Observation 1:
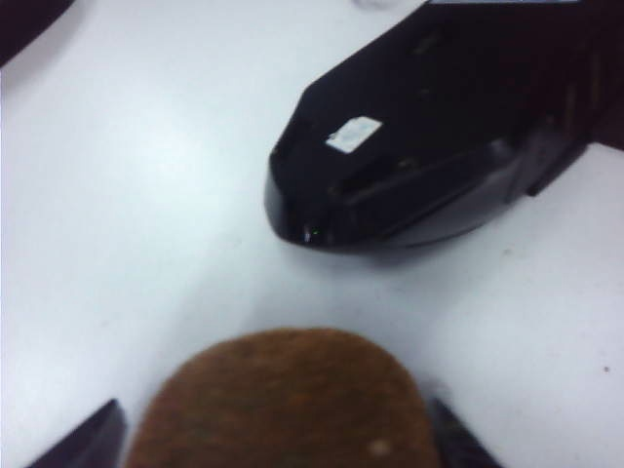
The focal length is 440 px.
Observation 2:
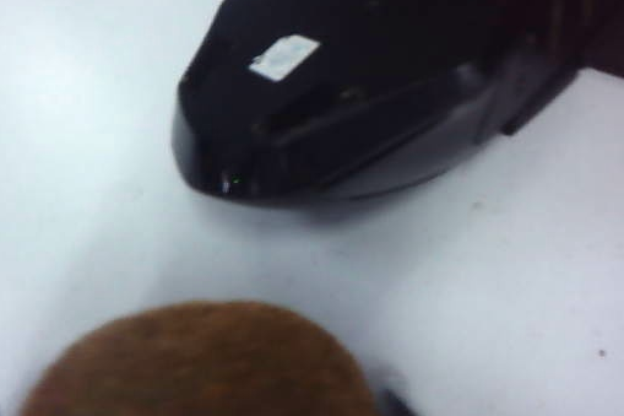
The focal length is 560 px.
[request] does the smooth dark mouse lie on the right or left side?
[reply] right
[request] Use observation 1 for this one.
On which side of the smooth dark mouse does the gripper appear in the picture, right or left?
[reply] left
